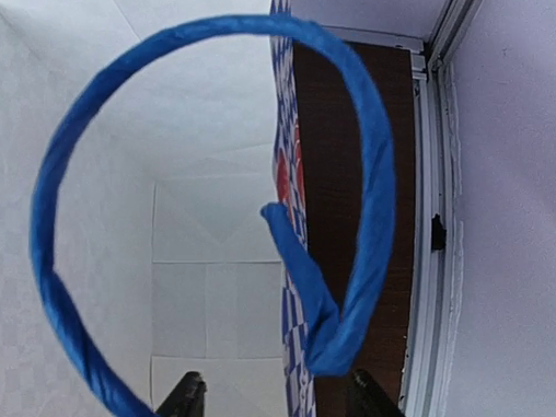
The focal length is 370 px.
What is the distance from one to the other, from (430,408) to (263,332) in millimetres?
197

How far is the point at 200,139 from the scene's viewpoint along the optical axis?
0.987 feet

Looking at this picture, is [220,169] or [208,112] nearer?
[208,112]

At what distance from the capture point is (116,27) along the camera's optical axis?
0.153 meters

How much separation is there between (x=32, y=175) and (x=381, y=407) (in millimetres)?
200

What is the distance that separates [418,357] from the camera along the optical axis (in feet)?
1.125

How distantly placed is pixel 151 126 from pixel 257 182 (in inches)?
5.36

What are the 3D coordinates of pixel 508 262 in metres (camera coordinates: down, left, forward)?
(0.049, -0.202, 0.282)

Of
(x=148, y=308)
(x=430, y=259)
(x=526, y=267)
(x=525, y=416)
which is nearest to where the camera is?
(x=525, y=416)

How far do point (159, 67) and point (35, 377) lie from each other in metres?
0.192

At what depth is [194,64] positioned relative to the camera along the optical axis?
19.6 centimetres

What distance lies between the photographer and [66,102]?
0.208 meters

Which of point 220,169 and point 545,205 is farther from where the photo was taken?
point 220,169

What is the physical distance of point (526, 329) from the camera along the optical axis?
23.6cm

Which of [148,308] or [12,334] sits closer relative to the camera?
[12,334]

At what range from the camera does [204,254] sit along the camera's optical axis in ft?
1.203

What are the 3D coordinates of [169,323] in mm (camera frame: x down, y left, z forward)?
(116, 108, 351)

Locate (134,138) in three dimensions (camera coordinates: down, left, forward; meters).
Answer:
(-0.058, 0.121, 0.292)

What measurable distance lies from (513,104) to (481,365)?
24.2 cm

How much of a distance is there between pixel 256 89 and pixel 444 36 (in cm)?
31.8

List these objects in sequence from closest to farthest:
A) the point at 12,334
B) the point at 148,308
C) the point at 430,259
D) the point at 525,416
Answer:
1. the point at 12,334
2. the point at 525,416
3. the point at 148,308
4. the point at 430,259

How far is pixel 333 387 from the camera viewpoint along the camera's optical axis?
0.333 metres

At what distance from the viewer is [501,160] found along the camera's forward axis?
0.306 m
